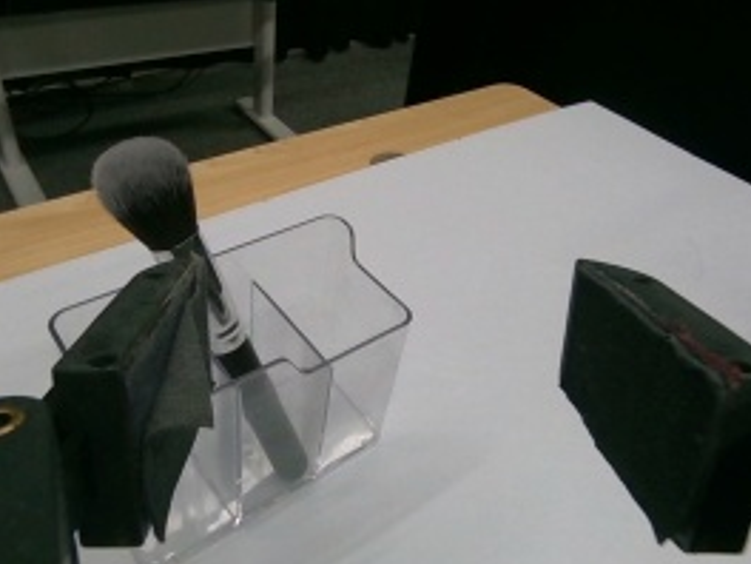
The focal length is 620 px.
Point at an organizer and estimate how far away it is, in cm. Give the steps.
Position in the image: (325, 320)
Endpoints: (251, 516), (332, 217)
Size in the image = √((332 − 251)² + (516 − 217)²) = 310 px
Actual size ≈ 13.6 cm
Depth = focal length × actual size / size in the image = 620 × 13.6 / 310 = 27.2 cm
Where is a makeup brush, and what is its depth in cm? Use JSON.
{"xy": [140, 169], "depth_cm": 20.2}
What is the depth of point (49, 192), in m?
1.588
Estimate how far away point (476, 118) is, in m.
0.632
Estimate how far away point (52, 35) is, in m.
1.509
